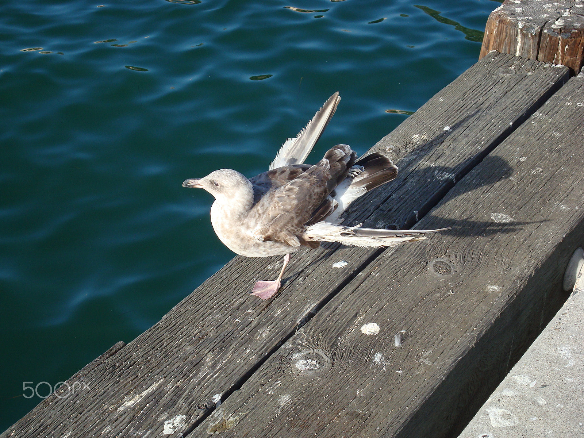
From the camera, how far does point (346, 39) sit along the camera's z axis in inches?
288

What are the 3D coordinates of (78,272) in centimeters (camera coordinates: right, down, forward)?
(-195, 49, 463)

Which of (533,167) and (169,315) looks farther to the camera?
(533,167)

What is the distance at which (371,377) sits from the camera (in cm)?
209

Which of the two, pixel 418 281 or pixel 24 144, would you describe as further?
pixel 24 144

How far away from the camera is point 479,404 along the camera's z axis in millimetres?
2408

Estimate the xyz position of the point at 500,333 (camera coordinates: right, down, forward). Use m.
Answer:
(0.96, 0.53, 2.33)

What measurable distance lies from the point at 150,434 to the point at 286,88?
5286mm

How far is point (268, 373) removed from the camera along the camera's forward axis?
2172 mm

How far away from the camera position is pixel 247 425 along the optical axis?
1984 mm

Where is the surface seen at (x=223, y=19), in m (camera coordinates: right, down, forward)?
(-1.05, -3.07, 7.81)

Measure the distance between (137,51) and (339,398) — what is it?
6.47 m

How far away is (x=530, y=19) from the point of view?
3854 millimetres

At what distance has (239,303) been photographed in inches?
101

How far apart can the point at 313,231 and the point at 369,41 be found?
17.4ft

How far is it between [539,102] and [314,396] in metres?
2.69

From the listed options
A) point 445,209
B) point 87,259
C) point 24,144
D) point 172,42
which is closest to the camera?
point 445,209

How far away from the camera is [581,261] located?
108 inches

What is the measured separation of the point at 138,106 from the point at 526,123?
4.64m

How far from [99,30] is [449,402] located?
24.3 ft

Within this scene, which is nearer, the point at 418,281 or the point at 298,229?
the point at 418,281

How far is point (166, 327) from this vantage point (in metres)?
2.47

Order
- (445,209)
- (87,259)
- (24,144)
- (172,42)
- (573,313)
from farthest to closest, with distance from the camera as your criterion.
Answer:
1. (172,42)
2. (24,144)
3. (87,259)
4. (445,209)
5. (573,313)
